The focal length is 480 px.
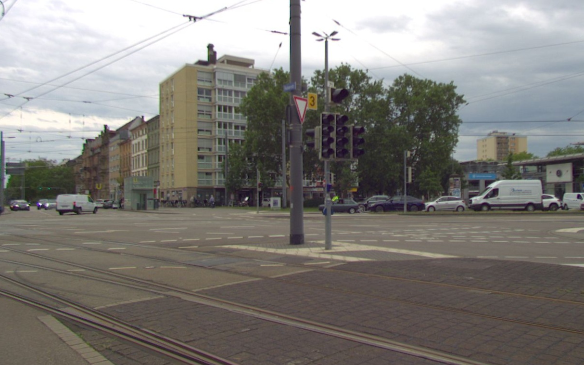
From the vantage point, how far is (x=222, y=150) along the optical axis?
265ft

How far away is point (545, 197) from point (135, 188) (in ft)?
154

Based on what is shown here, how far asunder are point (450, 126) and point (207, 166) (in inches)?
1554

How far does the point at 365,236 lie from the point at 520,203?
2706 centimetres

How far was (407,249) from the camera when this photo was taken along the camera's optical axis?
11.8 meters

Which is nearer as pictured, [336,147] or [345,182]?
[336,147]

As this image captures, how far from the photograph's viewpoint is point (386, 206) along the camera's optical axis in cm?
3853

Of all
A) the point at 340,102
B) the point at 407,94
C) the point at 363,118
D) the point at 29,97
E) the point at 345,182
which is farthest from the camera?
the point at 407,94

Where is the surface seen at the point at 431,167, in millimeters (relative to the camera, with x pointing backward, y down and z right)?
(-67405, -2119, 19981)

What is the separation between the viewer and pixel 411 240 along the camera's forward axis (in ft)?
48.2

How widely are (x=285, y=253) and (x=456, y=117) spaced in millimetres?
64026

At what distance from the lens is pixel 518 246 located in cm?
1289

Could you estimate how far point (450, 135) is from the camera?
70409 millimetres

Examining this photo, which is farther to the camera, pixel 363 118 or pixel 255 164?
pixel 255 164

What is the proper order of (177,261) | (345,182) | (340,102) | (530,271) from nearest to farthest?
(530,271) → (177,261) → (340,102) → (345,182)

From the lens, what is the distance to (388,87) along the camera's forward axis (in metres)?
70.9

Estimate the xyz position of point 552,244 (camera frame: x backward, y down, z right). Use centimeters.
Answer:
(-1376, 179, 777)

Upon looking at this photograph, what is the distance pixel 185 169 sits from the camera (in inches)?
3111

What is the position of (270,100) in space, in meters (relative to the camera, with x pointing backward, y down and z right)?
(-63.94, -10.52, -2.73)

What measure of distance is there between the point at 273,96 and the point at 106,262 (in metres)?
55.1

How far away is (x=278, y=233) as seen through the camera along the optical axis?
17.5m

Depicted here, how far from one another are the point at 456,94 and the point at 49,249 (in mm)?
62104

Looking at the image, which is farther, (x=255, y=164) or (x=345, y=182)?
(x=255, y=164)
